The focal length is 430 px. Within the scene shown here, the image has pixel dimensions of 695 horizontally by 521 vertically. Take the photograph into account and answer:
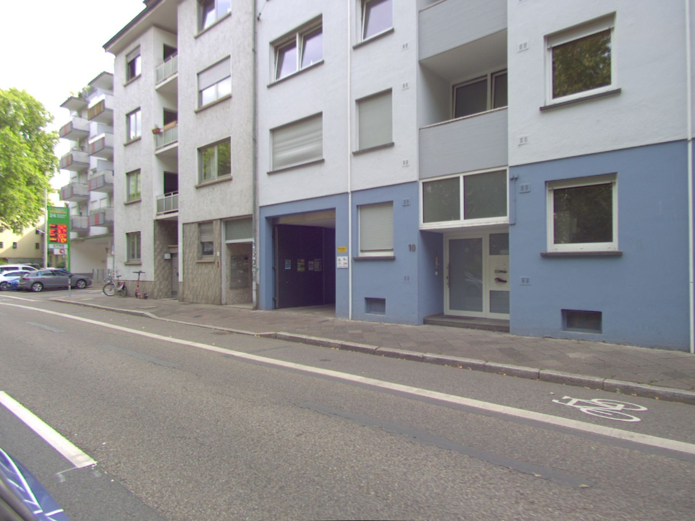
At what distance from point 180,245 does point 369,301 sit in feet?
33.0

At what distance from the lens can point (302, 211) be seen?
42.5ft

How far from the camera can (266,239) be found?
561 inches

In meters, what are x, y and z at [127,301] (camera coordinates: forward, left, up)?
(20.05, 9.94, -1.78)

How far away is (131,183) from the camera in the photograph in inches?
858

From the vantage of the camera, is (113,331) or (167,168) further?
(167,168)

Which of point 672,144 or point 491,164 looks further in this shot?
point 491,164

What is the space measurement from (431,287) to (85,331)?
8.84 meters

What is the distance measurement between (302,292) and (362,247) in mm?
4526

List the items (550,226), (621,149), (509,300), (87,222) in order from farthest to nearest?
(87,222) > (509,300) > (550,226) > (621,149)

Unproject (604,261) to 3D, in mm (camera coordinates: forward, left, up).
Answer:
(7491, -4543, -20)

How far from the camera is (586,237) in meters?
7.91

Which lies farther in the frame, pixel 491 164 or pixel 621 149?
pixel 491 164

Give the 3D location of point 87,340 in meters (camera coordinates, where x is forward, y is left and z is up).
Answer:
(9.84, 5.77, -1.72)

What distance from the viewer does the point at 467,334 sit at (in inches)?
358

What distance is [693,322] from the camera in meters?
6.64

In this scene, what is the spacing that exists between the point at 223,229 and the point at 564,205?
11587 mm

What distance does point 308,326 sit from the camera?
1125 cm

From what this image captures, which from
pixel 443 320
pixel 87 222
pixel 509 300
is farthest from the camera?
pixel 87 222

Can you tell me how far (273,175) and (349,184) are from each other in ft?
11.1

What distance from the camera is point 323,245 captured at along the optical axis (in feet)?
52.4

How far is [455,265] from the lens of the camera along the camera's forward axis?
35.6ft

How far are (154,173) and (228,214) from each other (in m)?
6.43
